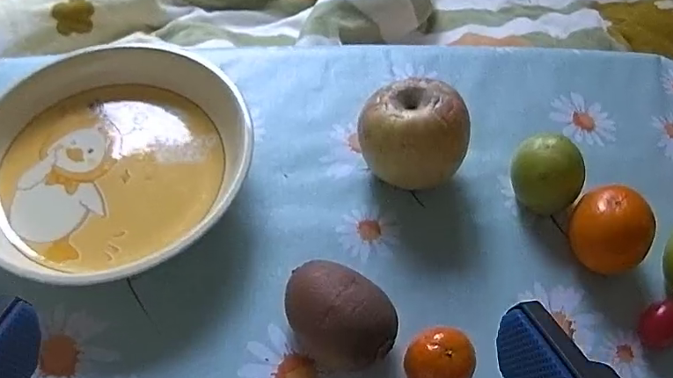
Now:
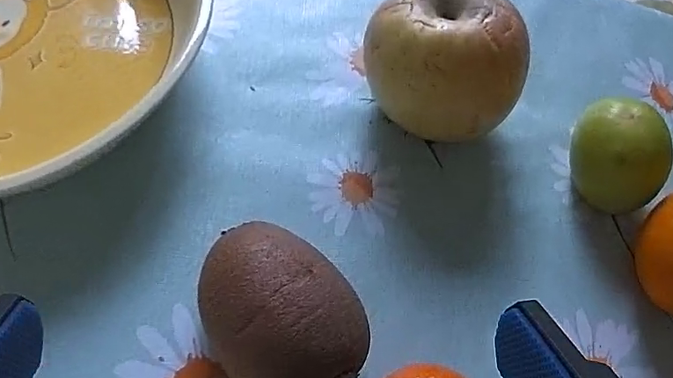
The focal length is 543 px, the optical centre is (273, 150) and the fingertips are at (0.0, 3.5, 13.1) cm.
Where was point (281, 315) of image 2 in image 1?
[344, 309]
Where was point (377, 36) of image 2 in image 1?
[367, 129]
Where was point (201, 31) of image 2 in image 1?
[249, 142]
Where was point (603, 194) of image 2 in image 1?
[539, 203]
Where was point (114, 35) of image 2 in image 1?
[179, 151]
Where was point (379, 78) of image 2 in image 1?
[371, 155]
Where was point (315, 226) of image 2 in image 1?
[348, 258]
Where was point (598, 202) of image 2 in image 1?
[538, 209]
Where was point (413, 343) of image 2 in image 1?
[426, 319]
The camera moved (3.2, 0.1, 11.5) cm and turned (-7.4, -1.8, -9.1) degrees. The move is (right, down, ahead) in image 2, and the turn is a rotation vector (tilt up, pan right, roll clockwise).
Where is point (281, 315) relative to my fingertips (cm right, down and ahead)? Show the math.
Same point in image 1: (344, 309)
Lens distortion: small
Corrected for the turn = (344, 309) rotated by (7.4, 1.8, 9.1) degrees = (339, 246)
Disparity in y = 246 - 315 = -69 px
Pixels from centre = 246 - 150 = 96 px
Depth = (focal length * move down - pixels from centre * move ahead) / disparity = (543 * 0.1 - 96 * 11.5) / (-69) = (54.3 - 1104) / (-69) = -1049.7 / (-69) = 15.2 cm
Right of the camera ~ 0.2 cm
Down from the camera ~ 4.8 cm
From the fingertips = (right, down, depth) - fingertips = (0.2, 4.8, 15.2) - (0.0, 3.5, 13.1) = (0.2, 1.3, 2.1) cm
Between the fingers? no
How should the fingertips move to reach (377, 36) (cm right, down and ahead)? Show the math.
Same point in image 1: (367, 129)
Lens distortion: too large to triangulate
Depth ~ 22.5 cm
Right of the camera ~ 4.4 cm
Down from the camera ~ -4.9 cm
From the fingertips = (right, down, depth) - fingertips = (4.4, -4.9, 22.5) - (0.0, 3.5, 13.1) = (4.4, -8.4, 9.4) cm
Between the fingers? no
